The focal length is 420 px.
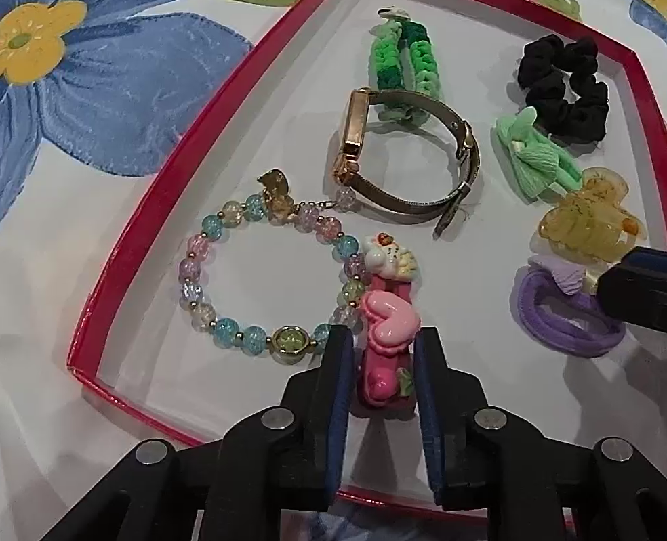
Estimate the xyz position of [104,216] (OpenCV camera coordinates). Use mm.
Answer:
(-84, -18, 135)

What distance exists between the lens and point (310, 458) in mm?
77

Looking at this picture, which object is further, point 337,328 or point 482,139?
point 482,139

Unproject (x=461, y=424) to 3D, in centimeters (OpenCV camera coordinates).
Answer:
(2.5, 3.2, 7.9)

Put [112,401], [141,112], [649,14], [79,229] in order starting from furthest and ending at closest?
[649,14]
[141,112]
[79,229]
[112,401]

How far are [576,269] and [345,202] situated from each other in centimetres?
9.3

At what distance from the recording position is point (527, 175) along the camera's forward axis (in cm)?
16.8

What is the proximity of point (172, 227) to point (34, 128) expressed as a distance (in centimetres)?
9.2

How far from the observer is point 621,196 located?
0.486 ft

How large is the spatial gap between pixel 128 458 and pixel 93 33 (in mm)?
208

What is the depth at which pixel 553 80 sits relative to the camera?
183mm

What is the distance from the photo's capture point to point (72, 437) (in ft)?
0.352

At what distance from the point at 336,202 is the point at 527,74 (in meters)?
0.135

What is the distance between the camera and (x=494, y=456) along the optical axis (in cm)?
7.0

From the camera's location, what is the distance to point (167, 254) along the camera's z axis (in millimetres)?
137

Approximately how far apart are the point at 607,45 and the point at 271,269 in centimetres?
26.9

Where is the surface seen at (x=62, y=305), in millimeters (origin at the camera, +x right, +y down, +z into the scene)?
(-93, 14, 121)

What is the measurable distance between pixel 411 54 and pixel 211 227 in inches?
5.30

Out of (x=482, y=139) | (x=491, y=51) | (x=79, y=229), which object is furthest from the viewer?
(x=491, y=51)

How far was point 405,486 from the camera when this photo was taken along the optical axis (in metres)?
0.118

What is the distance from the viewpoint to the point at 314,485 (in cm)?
7.1

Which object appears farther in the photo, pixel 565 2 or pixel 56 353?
pixel 565 2

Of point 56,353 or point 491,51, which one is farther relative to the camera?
point 491,51
